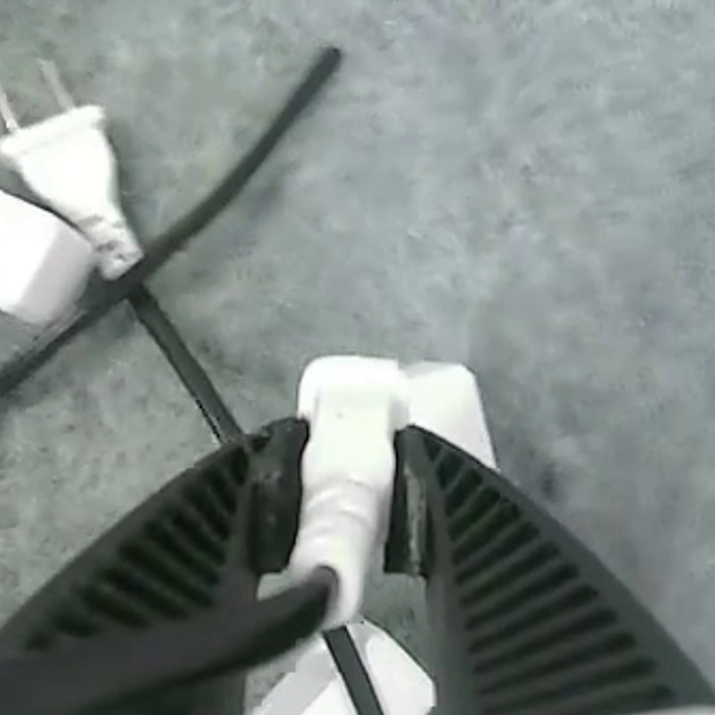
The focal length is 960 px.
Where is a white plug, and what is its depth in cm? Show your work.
Position in the image: (60, 156)
Endpoints: (35, 192), (105, 130)
Apparent span = √((105 - 35)² + (192 - 130)²) = 94 px
Physical span ≈ 2.1 cm
Distance from the camera = focal length · physical span / apparent span = 960 · 2.1 / 94 = 21.4 cm
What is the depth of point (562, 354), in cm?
25.4
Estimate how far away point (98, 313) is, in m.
0.218
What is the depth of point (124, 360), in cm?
22.1
